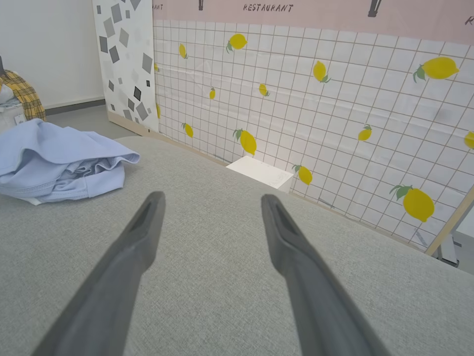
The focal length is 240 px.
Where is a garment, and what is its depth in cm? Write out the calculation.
Position in the image: (47, 162)
Endpoints: (39, 203), (57, 126)
Span in pixels = √((57 - 39)² + (203 - 126)²) = 79 px
Physical span ≈ 11.8 cm
Depth = focal length · physical span / span in pixels = 240 · 11.8 / 79 = 35.8 cm
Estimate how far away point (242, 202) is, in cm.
38.3
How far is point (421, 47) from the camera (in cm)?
57.1
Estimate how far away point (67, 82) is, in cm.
180.9
